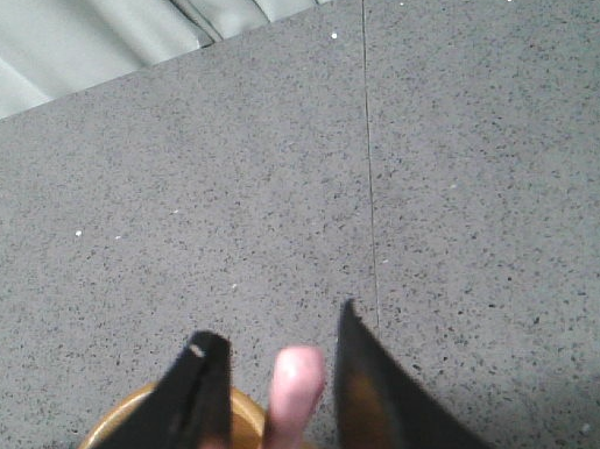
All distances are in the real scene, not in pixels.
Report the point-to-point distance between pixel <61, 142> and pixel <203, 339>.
51.1cm

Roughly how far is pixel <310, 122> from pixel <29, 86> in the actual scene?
34.6cm

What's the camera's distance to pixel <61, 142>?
55.7cm

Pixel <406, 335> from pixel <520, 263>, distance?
7.0cm

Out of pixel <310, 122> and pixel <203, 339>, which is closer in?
pixel <203, 339>

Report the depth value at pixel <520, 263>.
30.9cm

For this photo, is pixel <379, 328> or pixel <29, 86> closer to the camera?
pixel <379, 328>

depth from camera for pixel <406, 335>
31.1cm

